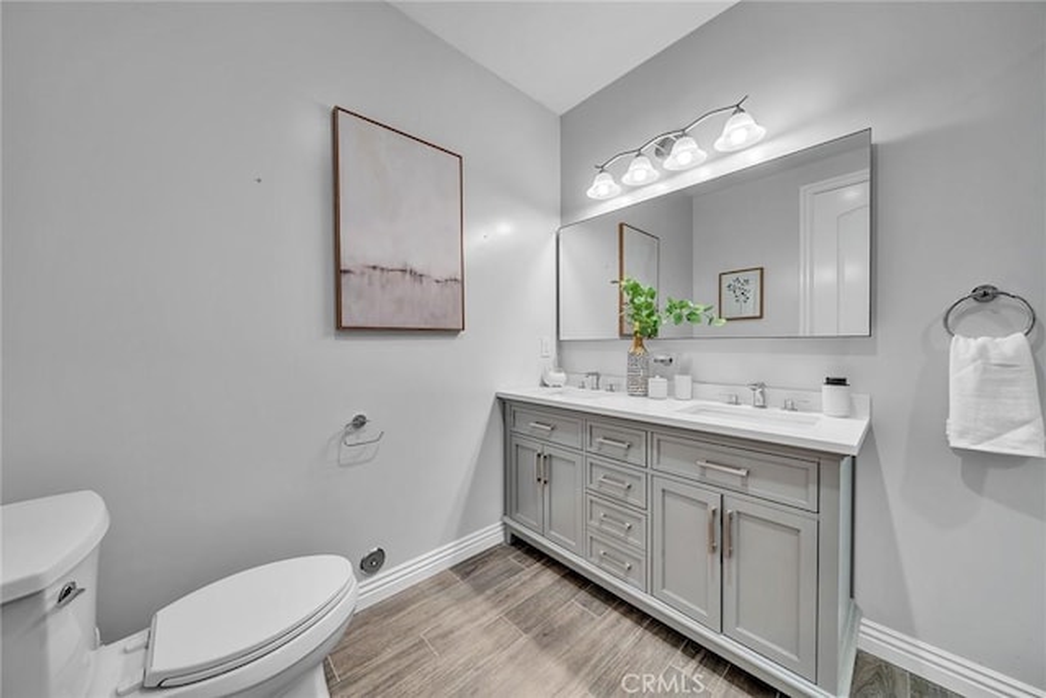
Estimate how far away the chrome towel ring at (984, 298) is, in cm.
117.7
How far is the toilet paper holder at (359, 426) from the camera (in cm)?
161.7
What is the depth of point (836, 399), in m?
1.399
